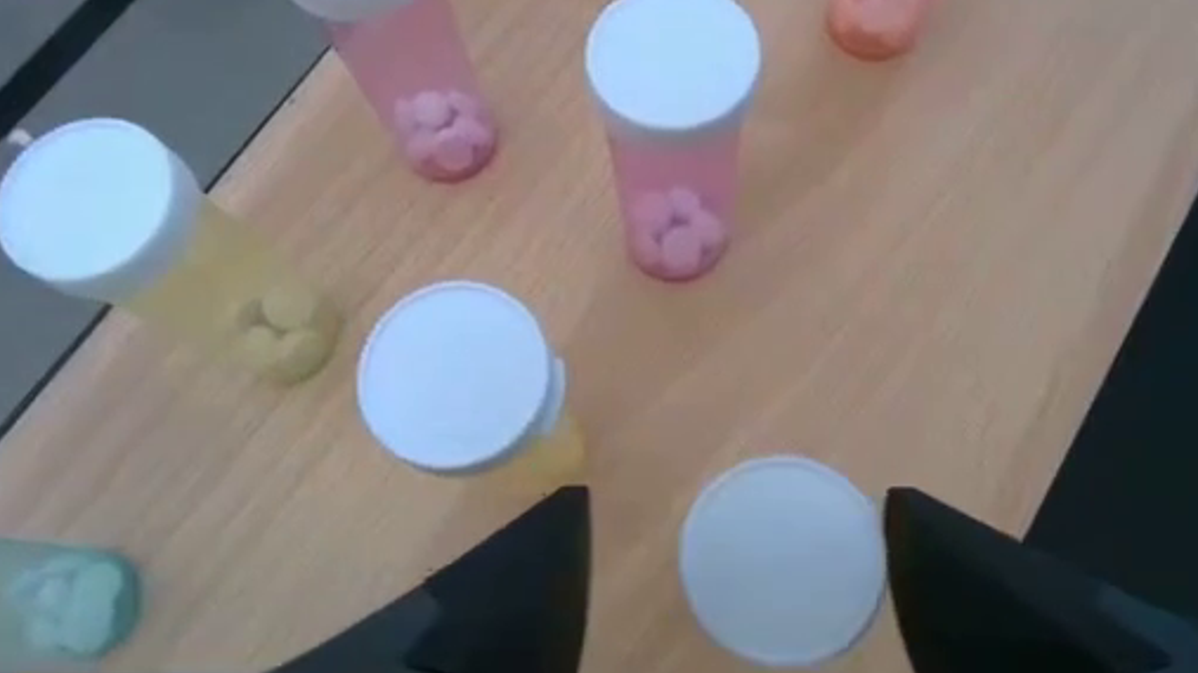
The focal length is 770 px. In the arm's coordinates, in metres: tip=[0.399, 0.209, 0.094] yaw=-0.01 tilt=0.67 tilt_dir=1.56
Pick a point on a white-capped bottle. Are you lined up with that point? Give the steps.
White-capped bottle: at (783, 560)
Going straight down, the gripper lands at: (736, 533)
Gap right in the image ~ 0.005 m
Gap up in the image ~ -0.005 m
Image right, in the arm's axes = (cos(yaw), sin(yaw)) = (cos(-0.01), sin(-0.01)) = (1.000, -0.010)
Image up, in the arm's axes = (-sin(yaw), cos(yaw)) = (0.010, 1.000)
Move = gap right * image right + gap up * image up = 0.005 * (1.000, -0.010) + (-0.005) * (0.010, 1.000) = (0.005, -0.005) m
Goal = tip + move = (0.399, 0.209) + (0.005, -0.005) = (0.404, 0.204) m
Length of the move = sqrt(0.005**2 + (-0.005)**2) = 0.007 m
Lined up (within 0.02 m)? 0.007 < 0.02, so yes
